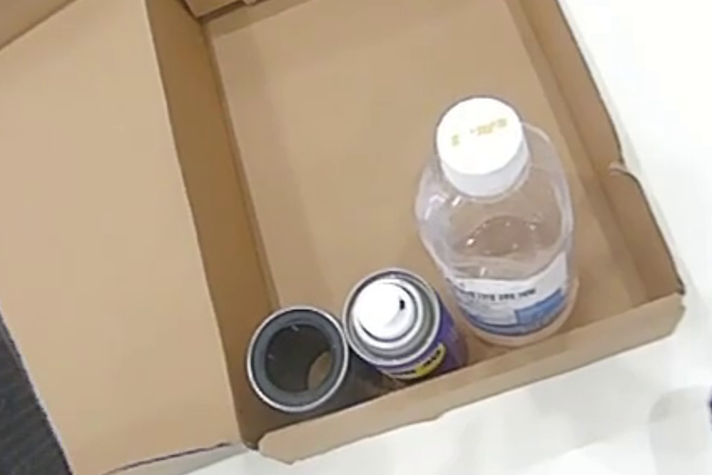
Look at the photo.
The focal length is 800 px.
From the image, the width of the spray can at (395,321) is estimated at 0.042 m.
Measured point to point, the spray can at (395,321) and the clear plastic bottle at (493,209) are 0.075 m apart.
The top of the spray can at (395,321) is 0.110 m above the tabletop.
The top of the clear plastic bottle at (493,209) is 0.184 m above the tabletop.
